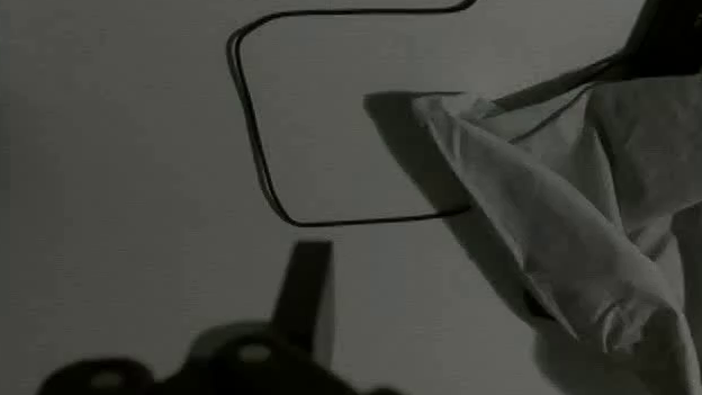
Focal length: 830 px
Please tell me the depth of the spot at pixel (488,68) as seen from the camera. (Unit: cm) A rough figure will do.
59 centimeters
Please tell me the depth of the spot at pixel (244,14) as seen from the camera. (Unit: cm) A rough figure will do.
59 centimeters
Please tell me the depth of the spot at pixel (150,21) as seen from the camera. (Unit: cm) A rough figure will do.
60 centimeters
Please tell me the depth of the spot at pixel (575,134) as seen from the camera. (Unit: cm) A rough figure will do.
57 centimeters
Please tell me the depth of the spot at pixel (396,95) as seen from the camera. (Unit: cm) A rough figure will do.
61 centimeters
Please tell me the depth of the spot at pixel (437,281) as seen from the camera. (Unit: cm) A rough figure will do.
70 centimeters
